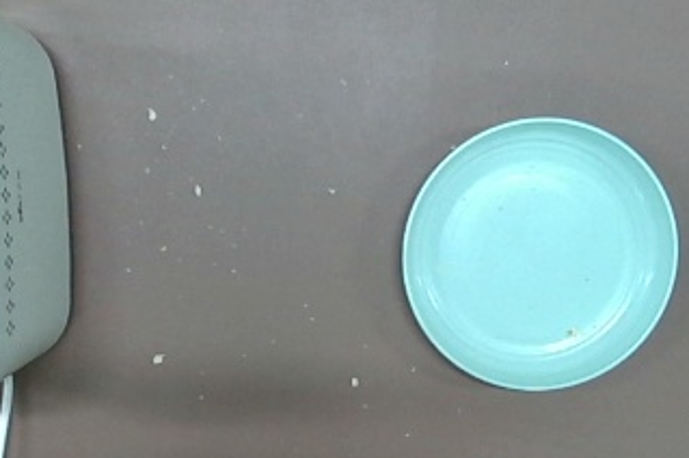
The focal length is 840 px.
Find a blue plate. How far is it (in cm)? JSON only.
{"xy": [541, 234], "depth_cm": 61.9}
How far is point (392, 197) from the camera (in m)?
0.627
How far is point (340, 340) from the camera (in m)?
0.641
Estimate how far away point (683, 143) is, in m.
0.616
